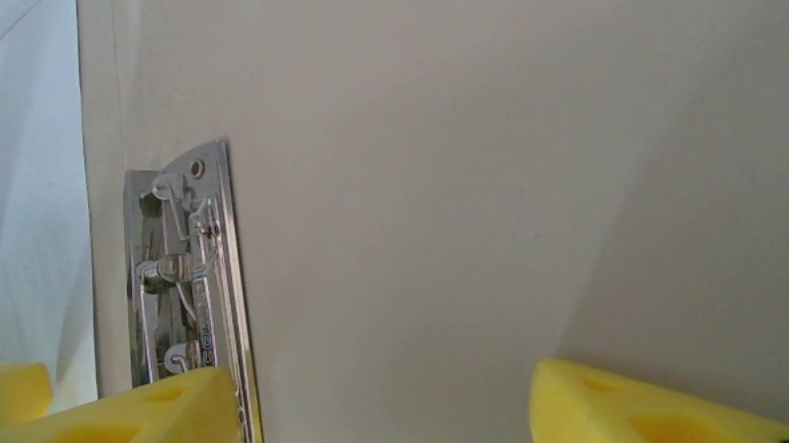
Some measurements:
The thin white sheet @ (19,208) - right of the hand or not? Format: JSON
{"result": false}
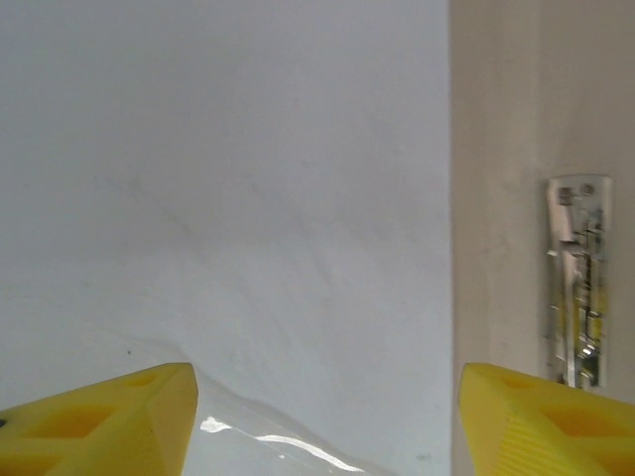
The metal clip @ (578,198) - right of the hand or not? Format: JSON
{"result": true}
